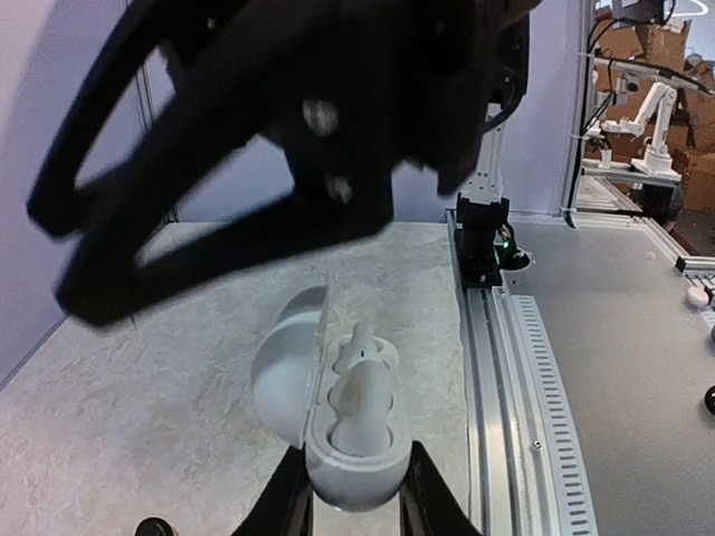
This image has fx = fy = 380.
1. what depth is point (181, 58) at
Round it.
approx. 8 centimetres
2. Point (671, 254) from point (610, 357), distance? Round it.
approx. 44 centimetres
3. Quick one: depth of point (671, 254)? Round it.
approx. 65 centimetres
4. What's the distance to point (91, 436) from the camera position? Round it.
approx. 37 centimetres
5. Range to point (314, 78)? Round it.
approx. 6 centimetres
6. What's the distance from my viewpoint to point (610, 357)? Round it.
approx. 44 centimetres
